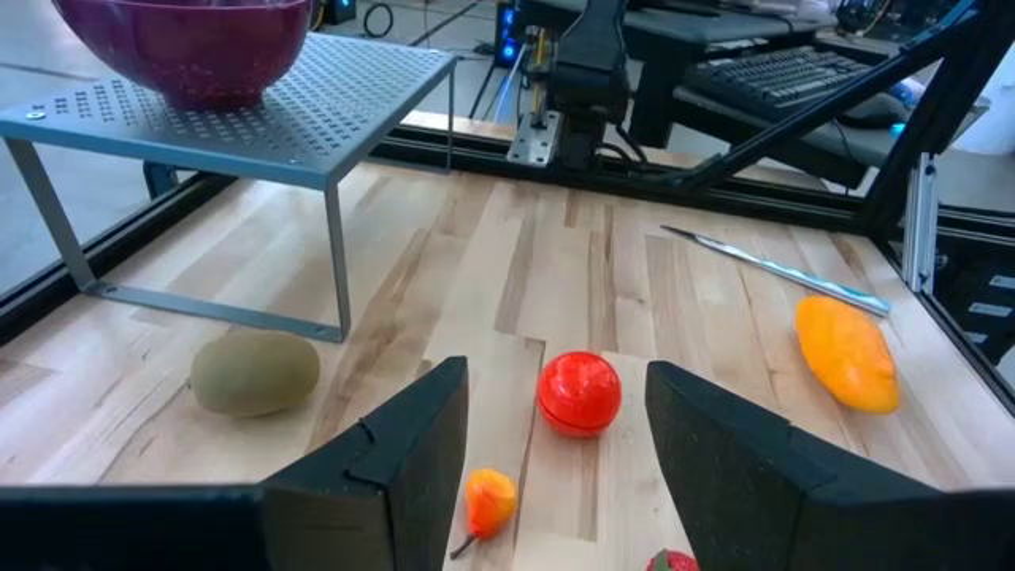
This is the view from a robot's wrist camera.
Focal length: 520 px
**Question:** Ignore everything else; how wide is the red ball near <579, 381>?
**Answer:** roughly 5.1 cm

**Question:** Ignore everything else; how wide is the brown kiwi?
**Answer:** roughly 4.9 cm

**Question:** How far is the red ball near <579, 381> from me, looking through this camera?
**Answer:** roughly 31.8 cm

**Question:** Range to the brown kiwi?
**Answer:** roughly 29.5 cm

